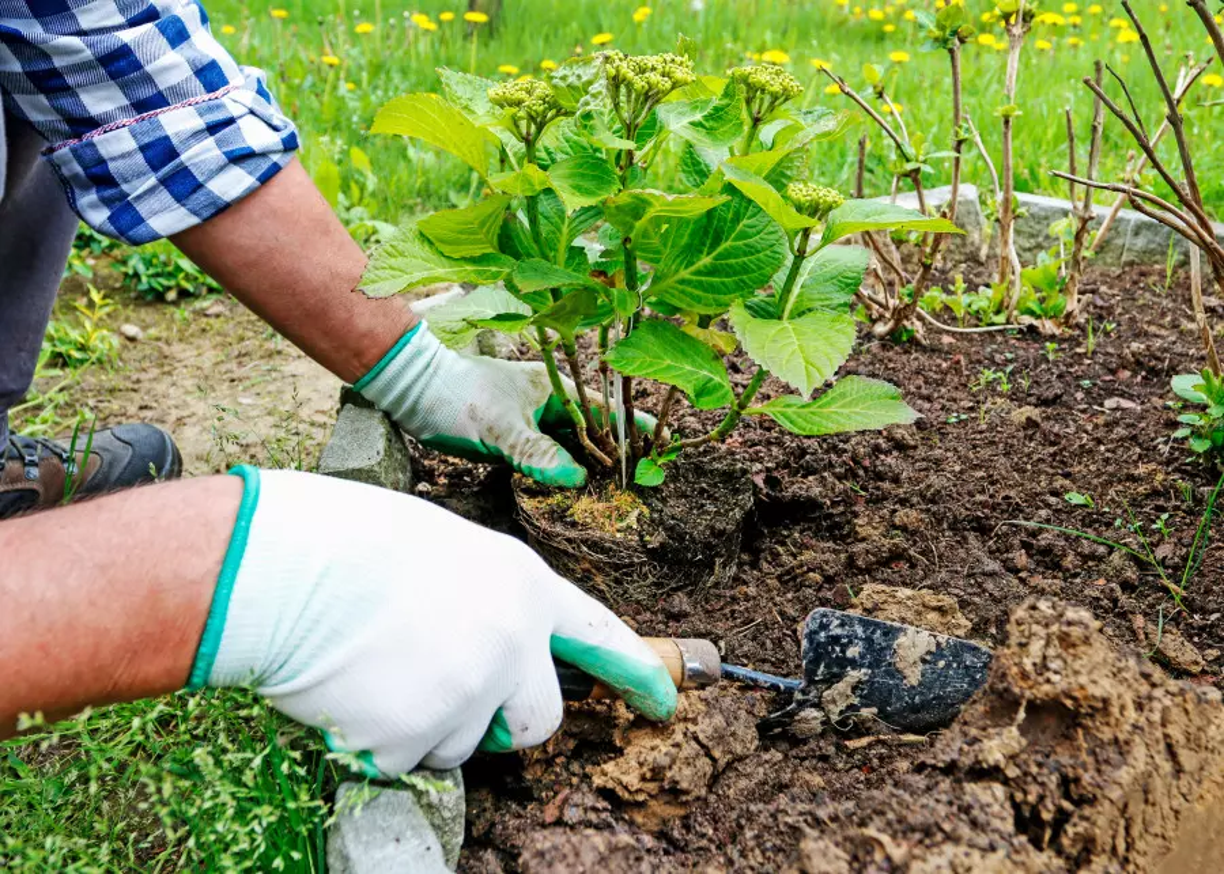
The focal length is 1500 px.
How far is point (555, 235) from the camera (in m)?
0.742
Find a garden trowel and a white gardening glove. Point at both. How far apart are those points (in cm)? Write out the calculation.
Garden trowel: pixel (839, 673), depth ≈ 70.3 cm
White gardening glove: pixel (405, 627), depth ≈ 63.0 cm
Offset across the image ≈ 19.6 cm
Depth offset = 70.3 - 63.0 = 7.3 cm
Straight-line distance = √(offset across the image² + depth offset²) = √(19.6² + 7.3²) = 20.9 cm
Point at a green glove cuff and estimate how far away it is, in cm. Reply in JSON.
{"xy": [225, 579], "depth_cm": 62.0}
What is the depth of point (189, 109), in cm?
79.7
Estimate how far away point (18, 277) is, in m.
0.921
